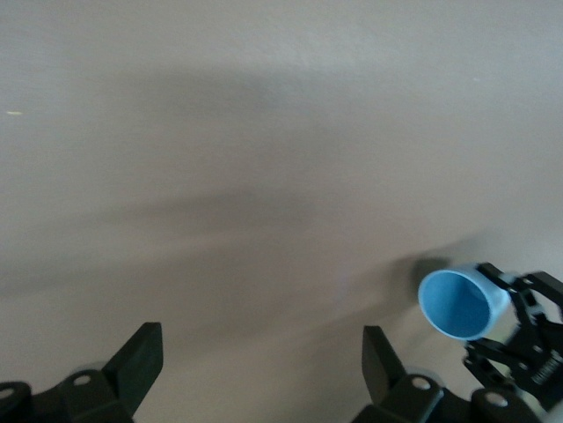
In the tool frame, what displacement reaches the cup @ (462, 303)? 245 millimetres to the right; 79 millimetres down; 277 millimetres forward
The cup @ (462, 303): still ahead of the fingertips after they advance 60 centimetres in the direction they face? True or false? false
